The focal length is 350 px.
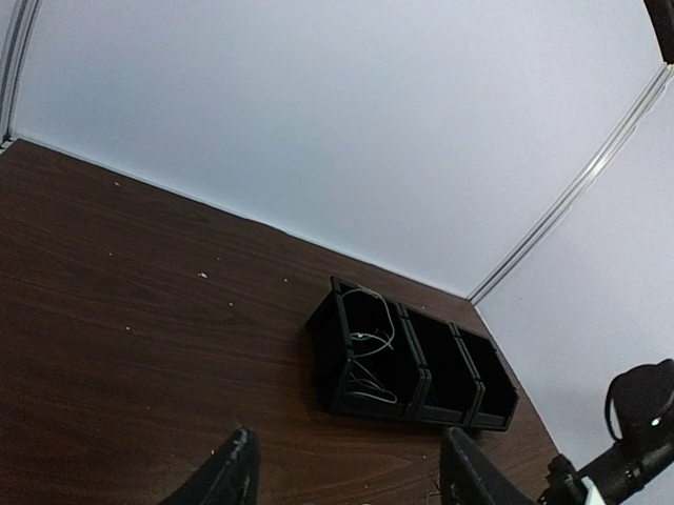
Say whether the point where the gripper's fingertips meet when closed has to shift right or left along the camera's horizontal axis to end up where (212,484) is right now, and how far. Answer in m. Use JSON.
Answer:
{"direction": "left", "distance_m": 0.030}

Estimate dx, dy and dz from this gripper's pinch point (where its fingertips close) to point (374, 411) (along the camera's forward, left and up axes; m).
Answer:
(0.297, -0.032, -0.122)

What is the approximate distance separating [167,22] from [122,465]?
545 mm

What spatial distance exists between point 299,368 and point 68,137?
1.725ft

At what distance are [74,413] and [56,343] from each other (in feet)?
0.240

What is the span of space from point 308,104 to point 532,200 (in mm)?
622

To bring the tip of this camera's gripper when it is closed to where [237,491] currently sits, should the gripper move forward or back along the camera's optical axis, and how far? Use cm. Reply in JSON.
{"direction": "back", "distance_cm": 1.9}

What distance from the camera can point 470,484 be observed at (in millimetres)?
66

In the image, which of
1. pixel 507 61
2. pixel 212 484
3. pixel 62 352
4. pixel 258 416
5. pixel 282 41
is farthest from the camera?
pixel 507 61

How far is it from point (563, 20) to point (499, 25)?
0.177 m

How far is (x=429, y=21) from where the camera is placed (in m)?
0.486

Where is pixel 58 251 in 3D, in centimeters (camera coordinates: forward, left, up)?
(31.5, 33.1, 1.2)

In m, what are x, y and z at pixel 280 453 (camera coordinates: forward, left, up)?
(0.317, 0.066, -0.192)

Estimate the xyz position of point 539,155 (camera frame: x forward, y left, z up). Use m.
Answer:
(0.733, -0.462, 0.257)

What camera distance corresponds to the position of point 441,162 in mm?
681

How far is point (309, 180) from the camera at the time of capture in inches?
24.89

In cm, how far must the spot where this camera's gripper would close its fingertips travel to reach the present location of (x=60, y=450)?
26.4

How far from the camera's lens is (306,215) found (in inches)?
26.69

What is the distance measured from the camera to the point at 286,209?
25.90 inches

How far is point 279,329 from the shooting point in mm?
455

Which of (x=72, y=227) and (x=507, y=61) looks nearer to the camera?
(x=72, y=227)

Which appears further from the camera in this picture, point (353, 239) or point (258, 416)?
point (353, 239)

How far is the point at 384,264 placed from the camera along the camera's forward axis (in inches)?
32.43

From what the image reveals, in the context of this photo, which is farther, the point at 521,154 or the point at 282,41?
the point at 521,154

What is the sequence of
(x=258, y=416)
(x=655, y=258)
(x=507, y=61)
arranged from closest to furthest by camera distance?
(x=258, y=416) < (x=507, y=61) < (x=655, y=258)

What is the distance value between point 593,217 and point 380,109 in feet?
2.089

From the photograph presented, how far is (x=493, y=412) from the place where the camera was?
0.550 metres
